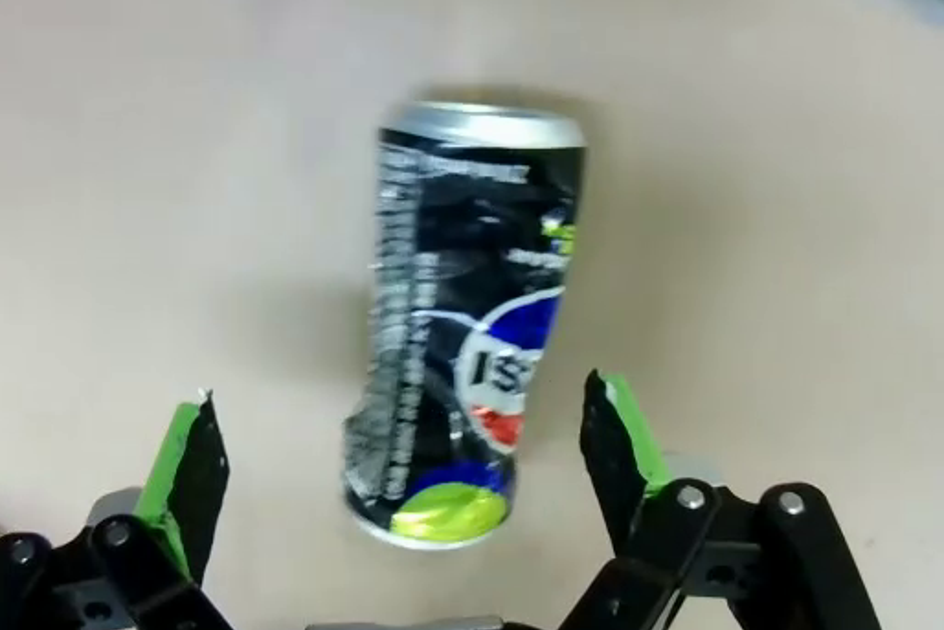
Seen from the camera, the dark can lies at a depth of 147 millimeters.
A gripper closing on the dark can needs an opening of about 44 millimeters.
